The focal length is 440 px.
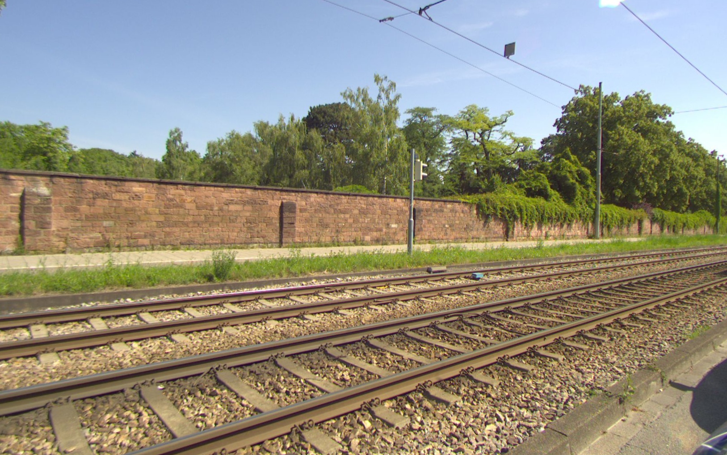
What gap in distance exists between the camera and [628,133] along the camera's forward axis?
150ft

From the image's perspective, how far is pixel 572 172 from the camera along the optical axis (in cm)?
3206

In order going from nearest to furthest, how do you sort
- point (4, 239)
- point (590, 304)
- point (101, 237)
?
point (590, 304) → point (4, 239) → point (101, 237)

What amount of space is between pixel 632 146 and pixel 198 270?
4924cm

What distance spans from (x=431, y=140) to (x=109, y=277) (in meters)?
68.0

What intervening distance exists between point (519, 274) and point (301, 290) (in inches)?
279

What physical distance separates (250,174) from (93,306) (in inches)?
2276

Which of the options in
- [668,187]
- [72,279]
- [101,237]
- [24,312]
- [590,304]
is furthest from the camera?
[668,187]

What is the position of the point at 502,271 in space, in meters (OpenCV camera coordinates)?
(4.00, 1.23, 12.86)

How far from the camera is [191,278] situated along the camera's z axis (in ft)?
26.8

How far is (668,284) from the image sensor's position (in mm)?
11320

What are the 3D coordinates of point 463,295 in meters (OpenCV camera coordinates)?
(1.96, 1.29, 8.77)

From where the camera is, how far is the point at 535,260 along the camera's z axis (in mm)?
15846

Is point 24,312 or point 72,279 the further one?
point 72,279

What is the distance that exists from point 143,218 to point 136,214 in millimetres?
207

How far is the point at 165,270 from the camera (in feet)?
28.3

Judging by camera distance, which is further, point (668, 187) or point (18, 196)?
point (668, 187)

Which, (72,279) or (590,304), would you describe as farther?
(590,304)

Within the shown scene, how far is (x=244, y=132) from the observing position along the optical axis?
67.2 meters

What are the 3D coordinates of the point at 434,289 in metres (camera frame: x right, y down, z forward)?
(1.39, 1.18, 8.79)

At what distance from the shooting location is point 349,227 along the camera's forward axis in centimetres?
1792

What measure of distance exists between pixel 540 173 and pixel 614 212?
437 inches

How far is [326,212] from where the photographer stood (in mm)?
17143
